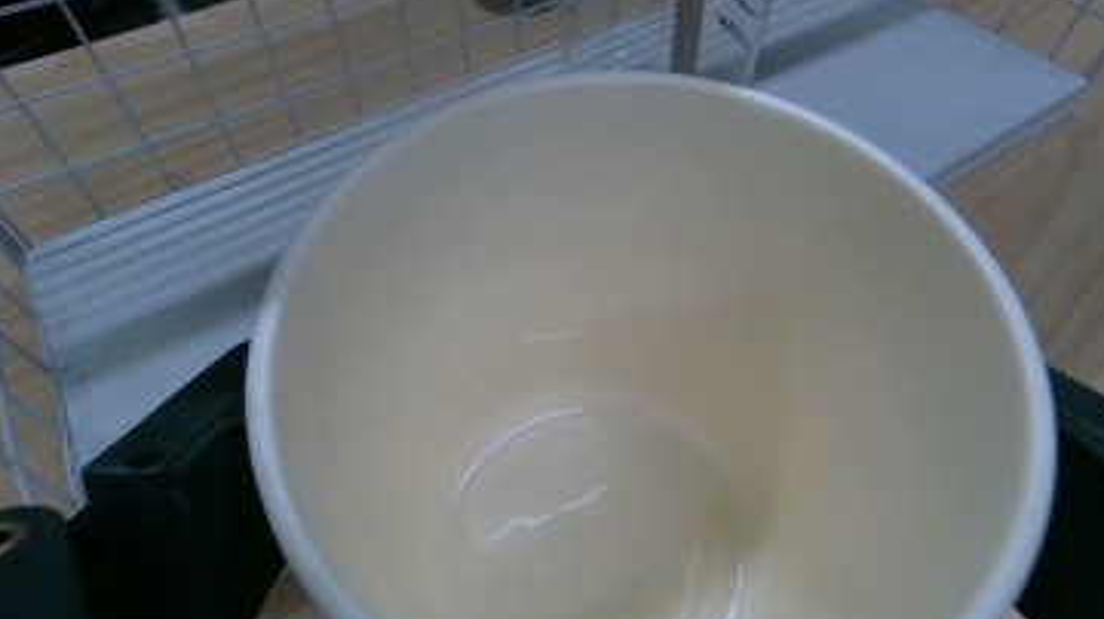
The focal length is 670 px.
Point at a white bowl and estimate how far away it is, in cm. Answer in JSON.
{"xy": [651, 402], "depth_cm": 13.3}
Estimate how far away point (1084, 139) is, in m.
0.279
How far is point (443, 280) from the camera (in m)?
0.099
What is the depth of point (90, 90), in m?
0.310
